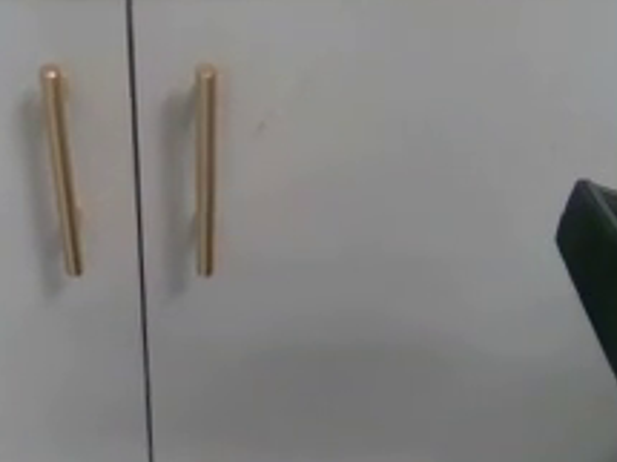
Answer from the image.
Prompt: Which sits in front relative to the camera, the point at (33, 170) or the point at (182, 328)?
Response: point at (33, 170)

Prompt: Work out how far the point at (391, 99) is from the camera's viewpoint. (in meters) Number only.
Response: 0.530

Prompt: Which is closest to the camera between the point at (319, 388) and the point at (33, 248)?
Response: point at (33, 248)

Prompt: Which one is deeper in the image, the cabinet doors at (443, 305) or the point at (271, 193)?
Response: cabinet doors at (443, 305)

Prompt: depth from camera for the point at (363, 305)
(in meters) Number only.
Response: 0.641

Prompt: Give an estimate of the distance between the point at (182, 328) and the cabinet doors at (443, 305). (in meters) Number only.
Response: 0.176

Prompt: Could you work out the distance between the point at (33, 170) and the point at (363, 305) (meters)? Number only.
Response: 0.241

